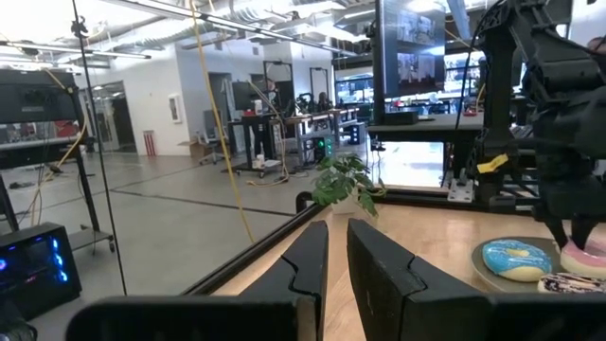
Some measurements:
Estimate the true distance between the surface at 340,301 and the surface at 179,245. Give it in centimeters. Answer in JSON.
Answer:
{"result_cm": 238.8}
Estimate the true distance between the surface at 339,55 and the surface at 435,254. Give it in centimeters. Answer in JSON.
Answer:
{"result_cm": 491.7}
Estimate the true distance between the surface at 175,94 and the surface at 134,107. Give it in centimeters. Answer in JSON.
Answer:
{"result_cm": 78.8}
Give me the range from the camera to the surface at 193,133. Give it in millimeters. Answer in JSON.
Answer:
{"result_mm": 5517}
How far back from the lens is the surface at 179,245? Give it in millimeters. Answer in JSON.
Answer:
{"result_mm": 2501}
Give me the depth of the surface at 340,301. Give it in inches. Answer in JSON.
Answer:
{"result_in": 16.2}
